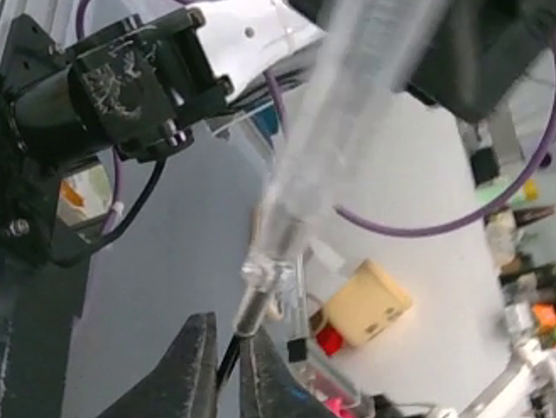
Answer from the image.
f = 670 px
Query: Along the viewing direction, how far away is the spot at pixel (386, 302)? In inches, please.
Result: Around 93.3in
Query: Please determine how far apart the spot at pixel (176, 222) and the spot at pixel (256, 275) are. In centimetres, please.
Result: Around 54.1cm
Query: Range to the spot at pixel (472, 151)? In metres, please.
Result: Around 3.016m
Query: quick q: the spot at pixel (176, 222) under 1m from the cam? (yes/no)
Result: Yes
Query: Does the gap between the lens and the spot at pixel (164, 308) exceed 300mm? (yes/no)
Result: Yes
